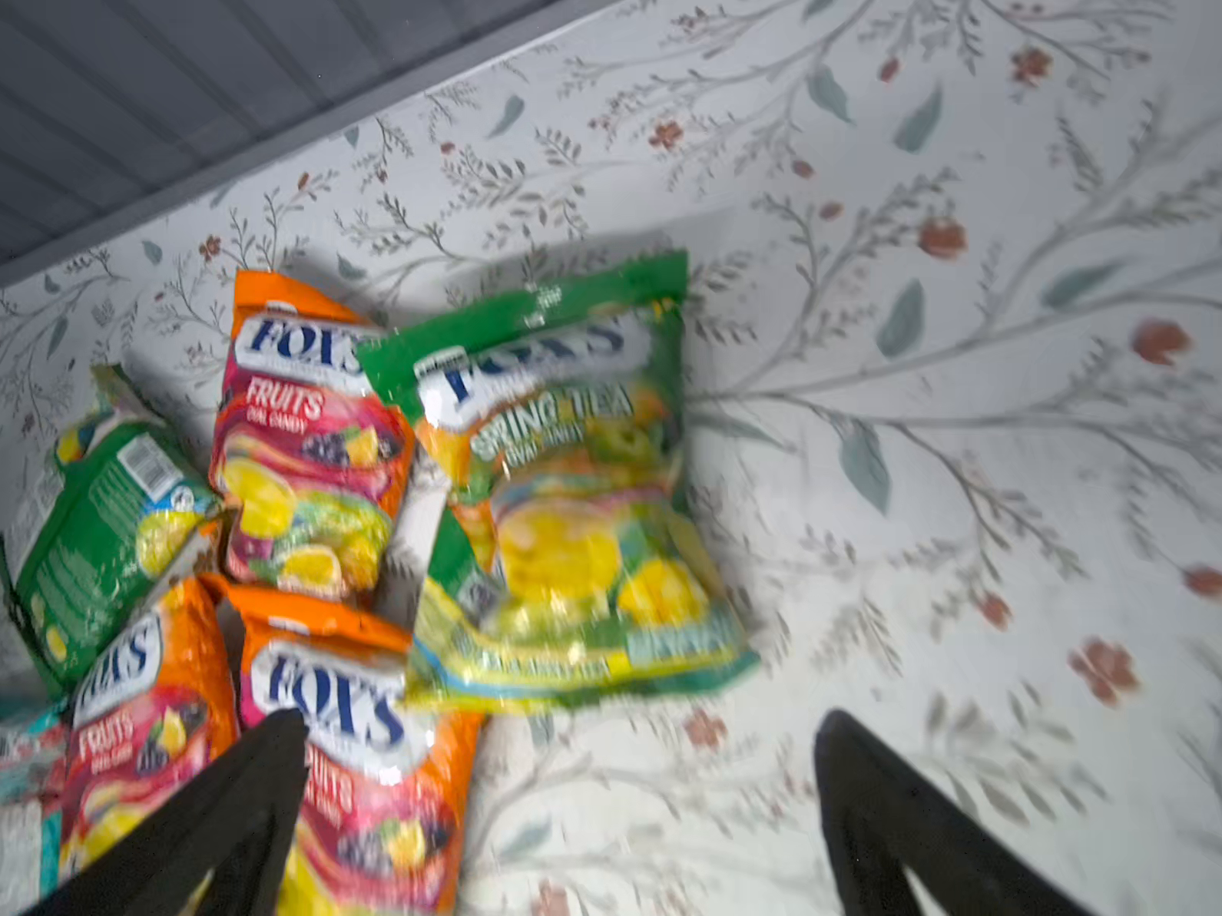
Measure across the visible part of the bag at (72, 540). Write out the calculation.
True span ≈ 13.7 cm
Edges: (11, 618), (166, 424)
Apparent span = √((166 - 11)² + (618 - 424)²) = 248 px
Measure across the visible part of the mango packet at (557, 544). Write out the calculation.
True span ≈ 14.9 cm
Edges: (515, 292), (585, 703)
Apparent span = √((585 - 515)² + (703 - 292)²) = 417 px
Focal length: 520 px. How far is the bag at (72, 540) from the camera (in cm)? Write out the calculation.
Depth = focal length · true span / apparent span = 520 · 13.7 / 248 = 28.7 cm
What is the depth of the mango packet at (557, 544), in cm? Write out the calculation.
Depth = focal length · true span / apparent span = 520 · 14.9 / 417 = 18.6 cm
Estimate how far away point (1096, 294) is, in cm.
18.4
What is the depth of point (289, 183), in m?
0.330
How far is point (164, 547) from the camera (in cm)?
27.9
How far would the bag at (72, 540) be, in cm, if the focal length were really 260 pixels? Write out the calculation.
Depth = focal length · true span / apparent span = 260 · 13.7 / 248 = 14.4 cm
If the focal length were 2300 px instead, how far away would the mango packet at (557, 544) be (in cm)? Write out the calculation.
Depth = focal length · true span / apparent span = 2300 · 14.9 / 417 = 82.2 cm
